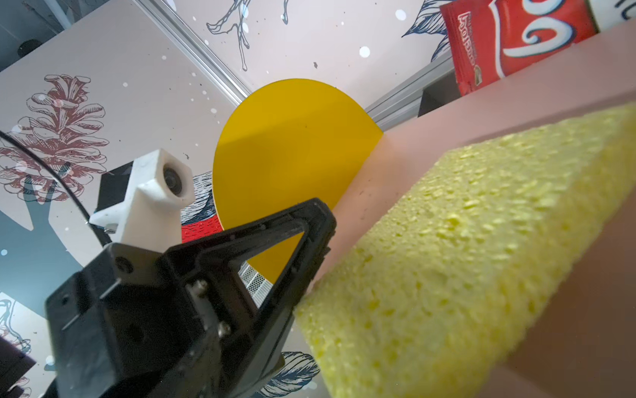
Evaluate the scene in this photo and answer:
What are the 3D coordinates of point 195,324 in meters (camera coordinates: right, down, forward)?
(-0.050, 0.048, 0.103)

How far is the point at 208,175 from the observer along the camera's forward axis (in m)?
0.58

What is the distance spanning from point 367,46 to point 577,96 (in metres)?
0.28

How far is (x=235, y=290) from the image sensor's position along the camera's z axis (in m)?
0.13

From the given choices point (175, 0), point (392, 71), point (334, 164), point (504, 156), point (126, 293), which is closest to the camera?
point (126, 293)

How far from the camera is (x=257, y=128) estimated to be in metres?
0.24

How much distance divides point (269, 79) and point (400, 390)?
55.8cm

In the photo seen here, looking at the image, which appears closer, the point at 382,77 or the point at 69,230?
the point at 382,77

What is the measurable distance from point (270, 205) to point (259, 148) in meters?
0.05

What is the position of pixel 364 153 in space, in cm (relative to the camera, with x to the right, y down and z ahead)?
(5.2, -4.9, 29.1)

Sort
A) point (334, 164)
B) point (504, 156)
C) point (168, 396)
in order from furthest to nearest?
1. point (334, 164)
2. point (504, 156)
3. point (168, 396)

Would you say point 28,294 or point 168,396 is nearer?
point 168,396

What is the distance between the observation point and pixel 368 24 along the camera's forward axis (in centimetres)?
33.4

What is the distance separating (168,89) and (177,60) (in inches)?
2.72

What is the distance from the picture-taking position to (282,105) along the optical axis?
0.25 m

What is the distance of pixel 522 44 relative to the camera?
0.17 meters

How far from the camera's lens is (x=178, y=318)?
0.10 m

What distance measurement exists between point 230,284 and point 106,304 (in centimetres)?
5.0

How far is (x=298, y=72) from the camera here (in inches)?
18.53

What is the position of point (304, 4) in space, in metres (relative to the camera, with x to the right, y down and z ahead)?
(-0.021, -0.265, 0.365)

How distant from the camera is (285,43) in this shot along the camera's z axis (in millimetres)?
436
